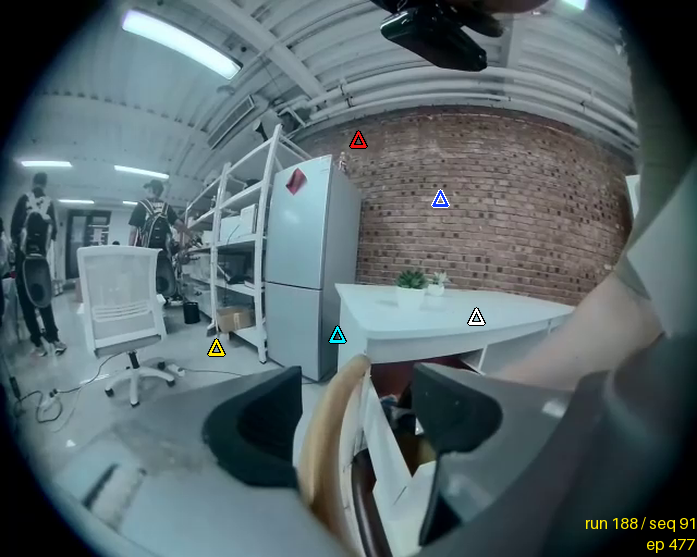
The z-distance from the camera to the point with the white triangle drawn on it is 29.8 cm.
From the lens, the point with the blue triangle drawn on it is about 109.3 cm away.
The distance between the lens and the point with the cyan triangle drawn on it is 111.6 cm.
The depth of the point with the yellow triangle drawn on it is 116.8 cm.
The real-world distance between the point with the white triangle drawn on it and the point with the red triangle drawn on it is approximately 180.0 cm.
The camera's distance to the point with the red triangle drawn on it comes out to 132.6 cm.
